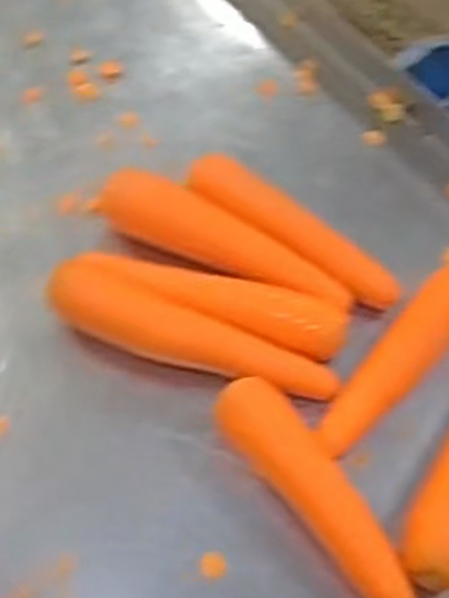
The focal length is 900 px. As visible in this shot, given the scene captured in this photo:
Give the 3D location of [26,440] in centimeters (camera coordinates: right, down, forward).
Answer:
(-13.1, 9.4, 58.5)

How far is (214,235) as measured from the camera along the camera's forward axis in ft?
2.08

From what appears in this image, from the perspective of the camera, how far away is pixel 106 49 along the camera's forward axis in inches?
30.55

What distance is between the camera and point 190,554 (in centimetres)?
54.0

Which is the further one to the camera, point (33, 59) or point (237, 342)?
point (33, 59)

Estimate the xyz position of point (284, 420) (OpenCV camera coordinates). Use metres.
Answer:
(0.038, 0.077, 0.566)

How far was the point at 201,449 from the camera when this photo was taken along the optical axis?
0.57 metres

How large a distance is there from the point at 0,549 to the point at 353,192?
15.08 inches

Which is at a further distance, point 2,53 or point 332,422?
point 2,53

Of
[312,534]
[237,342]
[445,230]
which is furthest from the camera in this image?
[445,230]

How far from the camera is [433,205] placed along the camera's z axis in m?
0.71

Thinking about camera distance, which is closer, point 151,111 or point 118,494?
point 118,494

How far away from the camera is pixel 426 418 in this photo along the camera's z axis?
0.60 meters

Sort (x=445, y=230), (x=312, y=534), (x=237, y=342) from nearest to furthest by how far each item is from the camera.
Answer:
(x=312, y=534) < (x=237, y=342) < (x=445, y=230)

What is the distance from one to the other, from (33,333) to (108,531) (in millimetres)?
156

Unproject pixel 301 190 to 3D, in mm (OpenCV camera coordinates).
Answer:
(62, -87, 725)

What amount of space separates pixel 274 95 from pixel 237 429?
32.2 cm

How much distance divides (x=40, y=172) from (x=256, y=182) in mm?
167

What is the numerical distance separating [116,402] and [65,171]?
0.679 ft

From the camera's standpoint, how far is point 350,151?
73.2 cm

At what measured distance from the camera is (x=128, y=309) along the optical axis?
606mm

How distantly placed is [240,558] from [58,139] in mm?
366

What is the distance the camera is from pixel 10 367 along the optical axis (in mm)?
614
